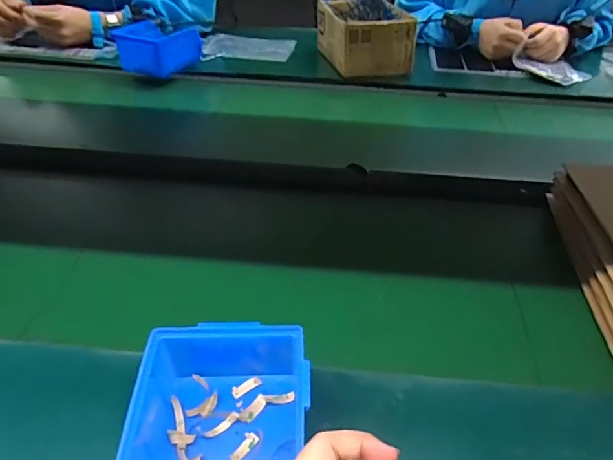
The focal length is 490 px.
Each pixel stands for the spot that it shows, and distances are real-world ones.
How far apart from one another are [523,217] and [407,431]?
392mm

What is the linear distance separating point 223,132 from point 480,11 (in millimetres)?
696

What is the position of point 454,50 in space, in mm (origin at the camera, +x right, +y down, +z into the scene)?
(344, -415, 1116)

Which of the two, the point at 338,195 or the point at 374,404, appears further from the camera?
the point at 338,195

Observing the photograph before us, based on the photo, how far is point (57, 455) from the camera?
404 mm

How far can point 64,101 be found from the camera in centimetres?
107.3

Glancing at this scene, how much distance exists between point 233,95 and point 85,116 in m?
0.363

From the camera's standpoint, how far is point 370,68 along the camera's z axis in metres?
0.953

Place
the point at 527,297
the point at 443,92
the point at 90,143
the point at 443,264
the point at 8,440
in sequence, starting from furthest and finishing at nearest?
the point at 90,143 > the point at 443,92 > the point at 443,264 > the point at 527,297 > the point at 8,440

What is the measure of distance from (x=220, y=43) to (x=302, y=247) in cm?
53.5

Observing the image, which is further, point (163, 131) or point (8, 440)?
point (163, 131)

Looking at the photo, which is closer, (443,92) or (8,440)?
(8,440)

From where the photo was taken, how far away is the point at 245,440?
0.381 metres

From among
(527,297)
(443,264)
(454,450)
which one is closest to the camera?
(454,450)

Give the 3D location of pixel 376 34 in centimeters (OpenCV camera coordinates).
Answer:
(13.2, -36.7, 91.9)

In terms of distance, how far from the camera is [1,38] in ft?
3.462

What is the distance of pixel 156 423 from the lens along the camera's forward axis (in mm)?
381

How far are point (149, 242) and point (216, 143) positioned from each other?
221 millimetres

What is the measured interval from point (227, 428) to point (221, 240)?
0.521 metres

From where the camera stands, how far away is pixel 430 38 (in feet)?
3.693

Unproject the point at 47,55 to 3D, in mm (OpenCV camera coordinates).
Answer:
(-515, -346, 1015)

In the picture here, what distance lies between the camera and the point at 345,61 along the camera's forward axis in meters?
0.934

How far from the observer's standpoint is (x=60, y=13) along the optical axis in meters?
0.990
